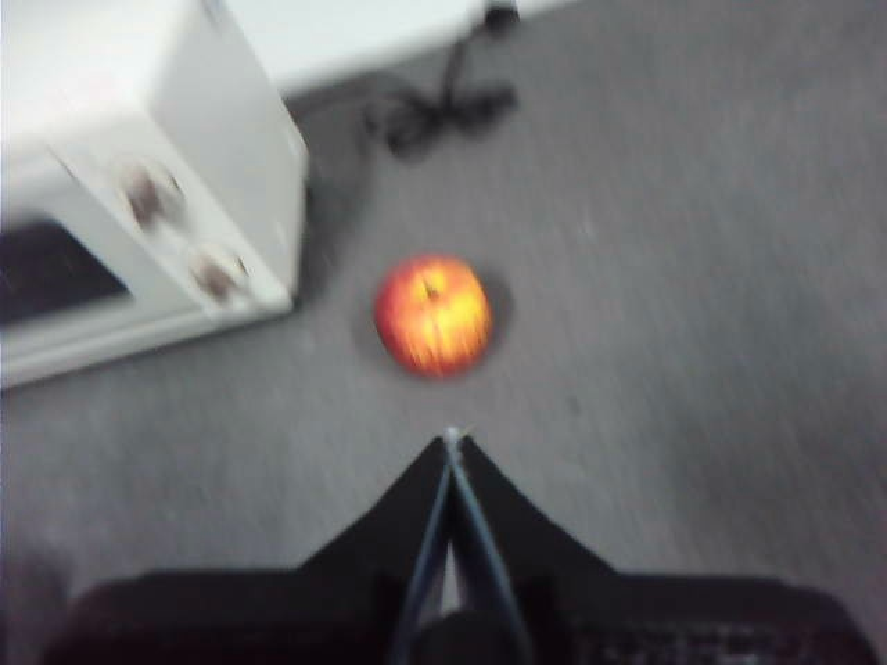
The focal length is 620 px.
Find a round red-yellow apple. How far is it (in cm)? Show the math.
Pixel: (433, 308)
Endpoints: (410, 260), (455, 372)
Size in pixels = √((455 − 410)² + (372 − 260)²) = 121 px
True size ≈ 7.7 cm
Distance from the camera = focal length × true size / size in pixels = 620 × 7.7 / 121 = 39.5 cm
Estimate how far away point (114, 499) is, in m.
0.425
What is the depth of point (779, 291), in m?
0.387
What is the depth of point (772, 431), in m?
0.339
